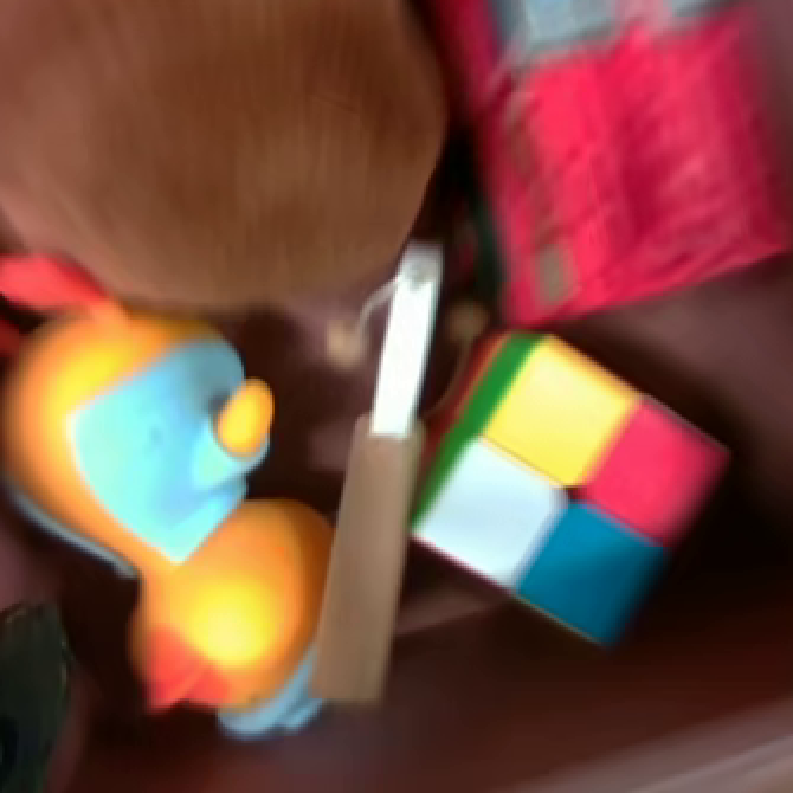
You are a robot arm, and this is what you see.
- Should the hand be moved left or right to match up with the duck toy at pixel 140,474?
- With the gripper as reference, the duck toy at pixel 140,474 sits to the left.
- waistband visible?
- No.
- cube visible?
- Yes.
